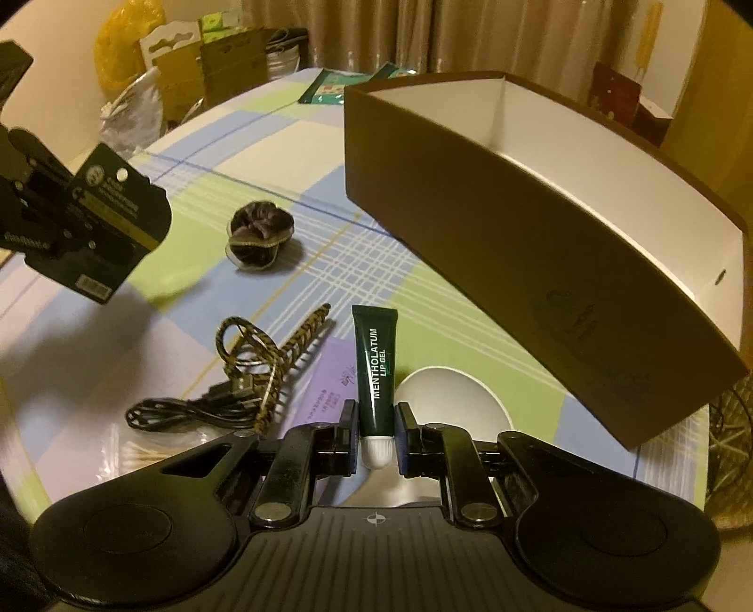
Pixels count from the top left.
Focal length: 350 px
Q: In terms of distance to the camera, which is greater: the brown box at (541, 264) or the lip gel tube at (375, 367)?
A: brown box
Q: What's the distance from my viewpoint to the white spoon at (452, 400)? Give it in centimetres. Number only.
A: 17.6
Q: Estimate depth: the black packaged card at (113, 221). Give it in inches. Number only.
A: 7.2
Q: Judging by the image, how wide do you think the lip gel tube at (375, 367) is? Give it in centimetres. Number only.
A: 1.5
